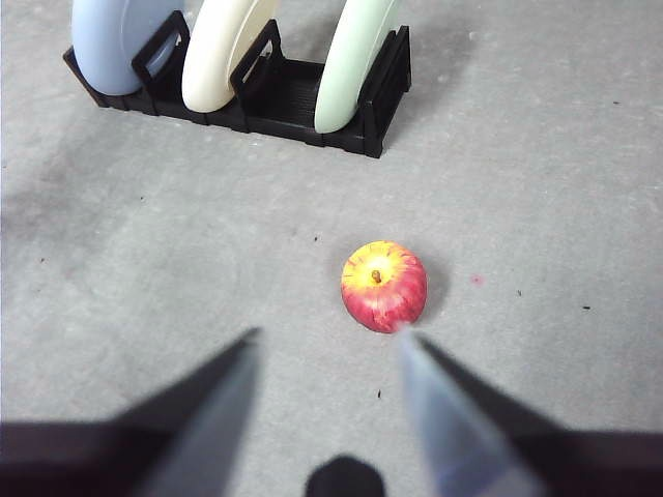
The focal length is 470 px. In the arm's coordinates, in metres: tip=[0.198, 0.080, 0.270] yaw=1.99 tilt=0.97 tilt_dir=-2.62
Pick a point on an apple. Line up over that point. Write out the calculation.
Apple: at (383, 280)
Going straight down, the gripper lands at: (386, 477)
Error right in the picture: about 0.009 m
Error up in the picture: about 0.133 m
Picture right, in the arm's axes = (cos(yaw), sin(yaw)) = (cos(1.99), sin(1.99)) = (-0.407, 0.913)
Picture up, in the arm's axes = (-sin(yaw), cos(yaw)) = (-0.913, -0.407)
Move = error right * picture right + error up * picture up = 0.009 * (-0.407, 0.913) + 0.133 * (-0.913, -0.407) = (-0.125, -0.046) m
Target = tip + move = (0.198, 0.080) + (-0.125, -0.046) = (0.073, 0.034) m
Length of the move = sqrt((-0.125)^2 + (-0.046)^2) = 0.133 m
Lined up before the move (within 0.02 m)? 0.133 >= 0.02, so no
